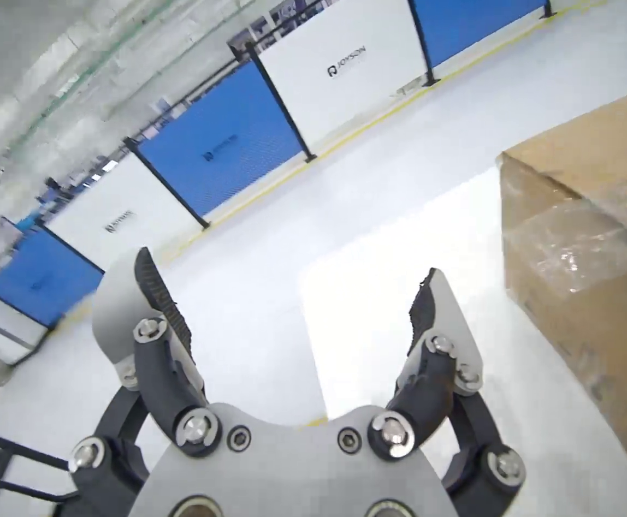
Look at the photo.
I need the actual distance from point <19, 359> to point <354, 29>, not the on-screen one. (in m)

About 5.50 metres, straight-line.

Need the farther of point <397, 206> and point <19, 359> from the camera.

Point <19, 359> is farther.

Which one is more in the foreground, point <87, 48> or point <61, 278>?

That's point <61, 278>.

What depth does the camera see point <467, 305> at? (in m)

Point <467, 305> sits about 0.30 metres away.

